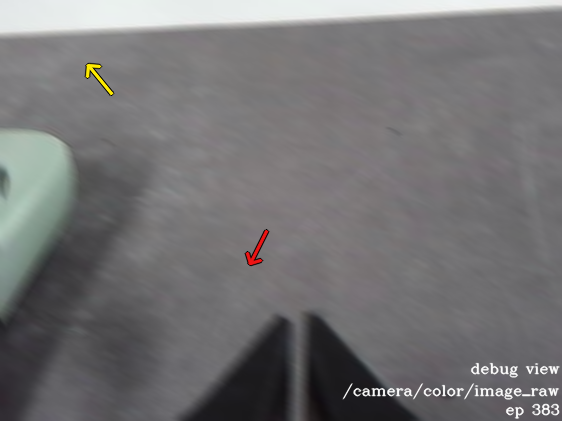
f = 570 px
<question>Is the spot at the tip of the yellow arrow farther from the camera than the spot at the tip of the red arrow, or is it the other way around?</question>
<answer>the spot at the tip of the yellow arrow</answer>
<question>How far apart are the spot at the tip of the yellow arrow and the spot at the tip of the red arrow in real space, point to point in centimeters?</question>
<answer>around 38 cm</answer>
